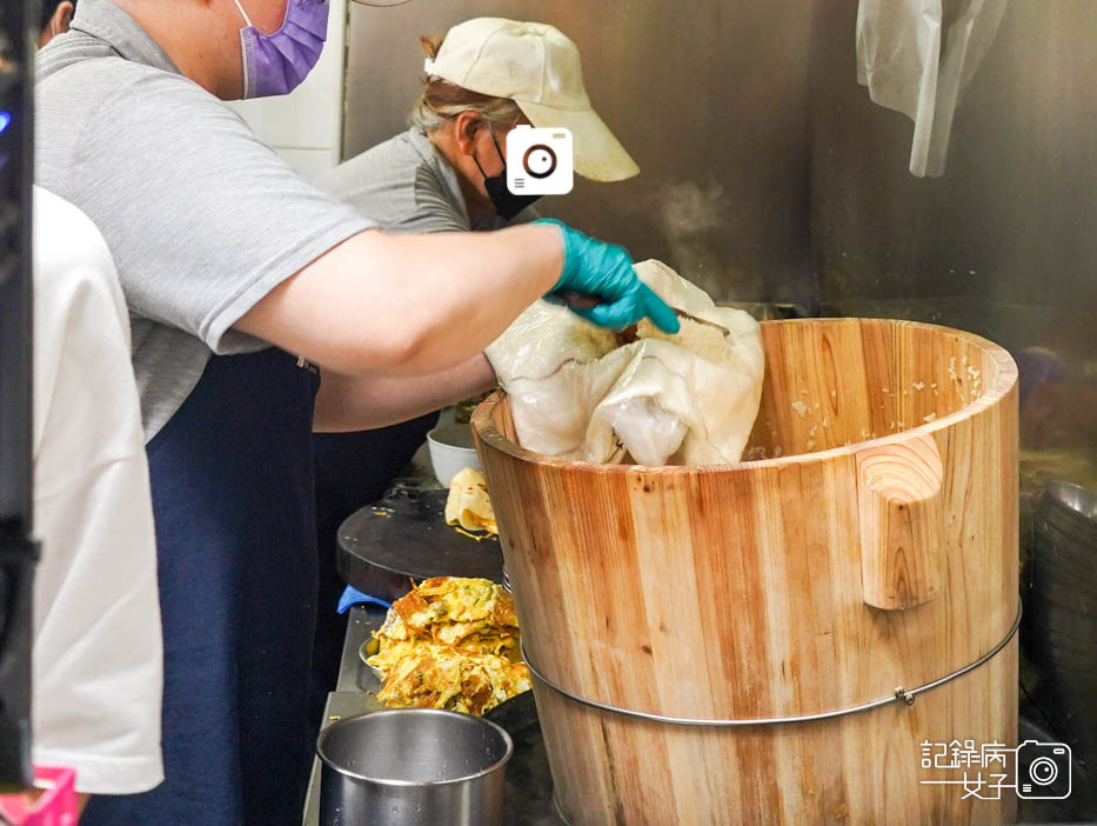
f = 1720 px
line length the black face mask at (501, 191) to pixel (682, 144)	0.35 m
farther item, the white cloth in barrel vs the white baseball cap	The white baseball cap
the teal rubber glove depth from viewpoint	1.54 m
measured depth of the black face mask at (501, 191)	2.23 m
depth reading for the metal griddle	2.00 m
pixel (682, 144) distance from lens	2.45 m
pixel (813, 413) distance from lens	1.71 m
